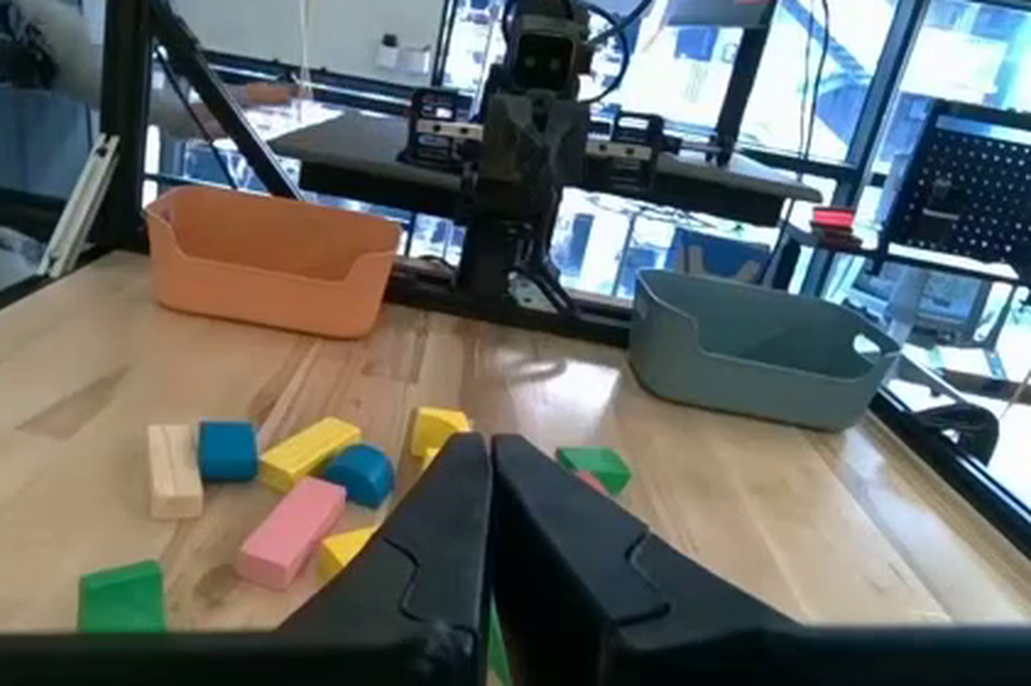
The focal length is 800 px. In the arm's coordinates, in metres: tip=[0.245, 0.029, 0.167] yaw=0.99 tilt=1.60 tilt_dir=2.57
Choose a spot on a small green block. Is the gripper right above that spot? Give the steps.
Small green block: pixel (123, 589)
Where the gripper would land: below the image
Error right in the image ≈ -0.095 m
Error up in the image ≈ 0.157 m
Image right, in the arm's axes = (cos(yaw), sin(yaw)) = (cos(0.99), sin(0.99)) = (0.549, 0.836)
Image up, in the arm's axes = (-sin(yaw), cos(yaw)) = (-0.836, 0.549)
Move = error right × image right + error up × image up = -0.095 × (0.549, 0.836) + 0.157 × (-0.836, 0.549) = (-0.183, 0.007) m
New position = tip + move = (0.245, 0.029) + (-0.183, 0.007) = (0.062, 0.036) m
Distance to move = √((-0.183)² + 0.007²) = 0.183 m
Lined up (within 0.02 m)? 0.183 ≥ 0.02, so no
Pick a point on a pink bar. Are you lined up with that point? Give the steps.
Pink bar: pixel (282, 545)
Where the gripper would land: below the image
Error right in the image ≈ -0.041 m
Error up in the image ≈ 0.214 m
Image right, in the arm's axes = (cos(yaw), sin(yaw)) = (cos(0.99), sin(0.99)) = (0.549, 0.836)
Image up, in the arm's axes = (-sin(yaw), cos(yaw)) = (-0.836, 0.549)
Move = error right × image right + error up × image up = -0.041 × (0.549, 0.836) + 0.214 × (-0.836, 0.549) = (-0.201, 0.083) m
New position = tip + move = (0.245, 0.029) + (-0.201, 0.083) = (0.044, 0.112) m
Distance to move = √((-0.201)² + 0.083²) = 0.217 m
Lined up (within 0.02 m)? 0.217 ≥ 0.02, so no
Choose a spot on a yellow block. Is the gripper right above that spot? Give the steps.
Yellow block: pixel (309, 449)
Where the gripper would land: below the image
Error right in the image ≈ -0.042 m
Error up in the image ≈ 0.304 m
Image right, in the arm's axes = (cos(yaw), sin(yaw)) = (cos(0.99), sin(0.99)) = (0.549, 0.836)
Image up, in the arm's axes = (-sin(yaw), cos(yaw)) = (-0.836, 0.549)
Move = error right × image right + error up × image up = -0.042 × (0.549, 0.836) + 0.304 × (-0.836, 0.549) = (-0.277, 0.132) m
New position = tip + move = (0.245, 0.029) + (-0.277, 0.132) = (-0.032, 0.161) m
Distance to move = √((-0.277)² + 0.132²) = 0.307 m
Lined up (within 0.02 m)? 0.307 ≥ 0.02, so no
